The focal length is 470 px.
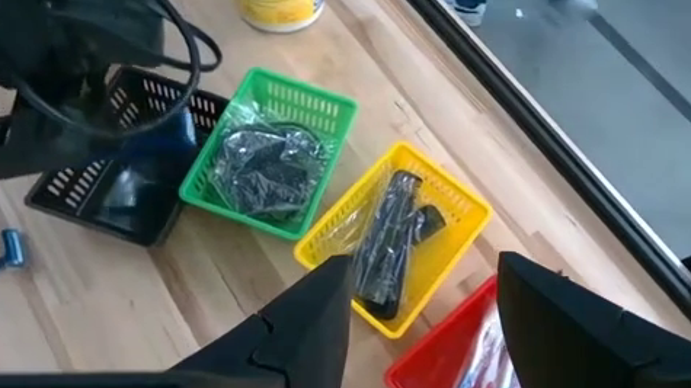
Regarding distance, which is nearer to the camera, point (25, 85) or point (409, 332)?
point (25, 85)

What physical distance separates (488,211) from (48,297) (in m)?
0.390

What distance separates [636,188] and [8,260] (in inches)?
64.58

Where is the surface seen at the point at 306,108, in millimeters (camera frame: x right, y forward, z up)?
(-39, 486, 88)

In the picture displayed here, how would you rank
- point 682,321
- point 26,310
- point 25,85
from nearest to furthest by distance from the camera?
point 25,85 → point 26,310 → point 682,321

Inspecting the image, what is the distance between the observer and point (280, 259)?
1.480ft

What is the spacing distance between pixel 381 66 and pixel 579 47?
59.40 inches

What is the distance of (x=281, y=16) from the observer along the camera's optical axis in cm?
53.3

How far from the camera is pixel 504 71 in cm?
55.8

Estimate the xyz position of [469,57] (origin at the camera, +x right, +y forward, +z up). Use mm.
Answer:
(149, 555, 164)

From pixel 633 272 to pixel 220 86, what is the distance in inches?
19.01

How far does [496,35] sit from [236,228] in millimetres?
1550

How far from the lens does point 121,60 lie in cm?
30.2

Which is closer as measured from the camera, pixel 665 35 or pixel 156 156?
pixel 156 156

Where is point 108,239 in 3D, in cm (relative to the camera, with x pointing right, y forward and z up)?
(-21.5, 44.8, -4.1)

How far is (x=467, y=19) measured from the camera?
1716mm

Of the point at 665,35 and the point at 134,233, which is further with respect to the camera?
the point at 665,35

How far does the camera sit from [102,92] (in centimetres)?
32.5

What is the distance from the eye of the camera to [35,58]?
0.259 m

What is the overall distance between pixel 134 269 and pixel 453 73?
15.75 inches

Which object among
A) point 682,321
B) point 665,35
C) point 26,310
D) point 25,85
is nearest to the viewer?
point 25,85

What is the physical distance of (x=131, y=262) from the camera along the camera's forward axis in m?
0.441

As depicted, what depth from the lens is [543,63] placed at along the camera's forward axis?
167.3 centimetres
